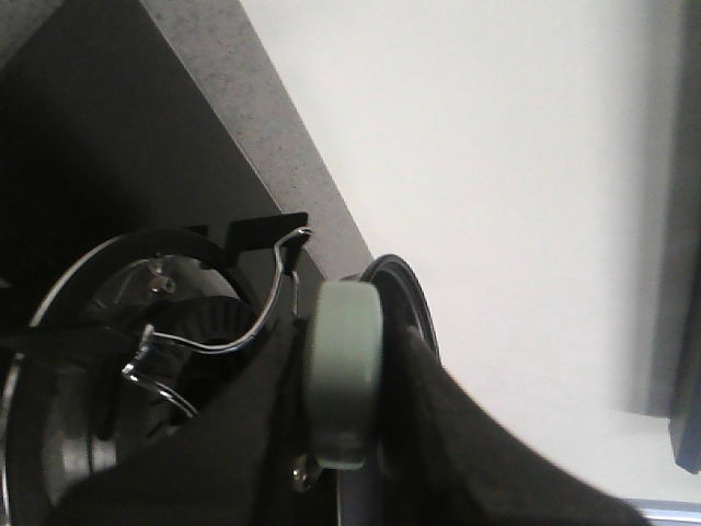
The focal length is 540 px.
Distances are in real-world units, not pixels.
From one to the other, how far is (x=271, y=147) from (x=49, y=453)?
0.257 m

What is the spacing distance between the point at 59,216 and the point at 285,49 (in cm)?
24.0

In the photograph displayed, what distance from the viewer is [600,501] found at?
0.061 m

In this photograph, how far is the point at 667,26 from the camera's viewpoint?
0.340 meters

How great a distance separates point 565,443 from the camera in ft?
2.968

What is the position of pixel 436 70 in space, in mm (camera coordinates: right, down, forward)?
(63, -124, 397)

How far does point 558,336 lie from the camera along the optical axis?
2.153 feet

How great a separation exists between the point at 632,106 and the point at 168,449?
0.411 meters

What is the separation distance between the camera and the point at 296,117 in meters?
0.447

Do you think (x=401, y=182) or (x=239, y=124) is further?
(x=401, y=182)

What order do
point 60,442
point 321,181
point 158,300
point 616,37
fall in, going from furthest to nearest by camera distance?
1. point 321,181
2. point 616,37
3. point 158,300
4. point 60,442

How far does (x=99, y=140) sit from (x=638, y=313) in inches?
22.08

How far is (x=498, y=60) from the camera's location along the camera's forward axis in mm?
381

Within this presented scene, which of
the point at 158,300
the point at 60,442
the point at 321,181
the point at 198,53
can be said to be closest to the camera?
the point at 60,442

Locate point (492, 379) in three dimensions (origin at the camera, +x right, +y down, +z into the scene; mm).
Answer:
(204, 205, 783)

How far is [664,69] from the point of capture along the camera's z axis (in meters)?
0.363

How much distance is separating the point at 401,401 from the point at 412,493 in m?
0.018

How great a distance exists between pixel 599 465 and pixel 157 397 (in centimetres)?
95.0

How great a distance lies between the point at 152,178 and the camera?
27.6cm

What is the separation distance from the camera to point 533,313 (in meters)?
0.628

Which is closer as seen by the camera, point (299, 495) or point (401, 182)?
point (299, 495)

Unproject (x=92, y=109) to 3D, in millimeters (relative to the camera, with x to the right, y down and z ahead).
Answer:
(-117, -59, 245)

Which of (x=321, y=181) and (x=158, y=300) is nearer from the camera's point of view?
(x=158, y=300)
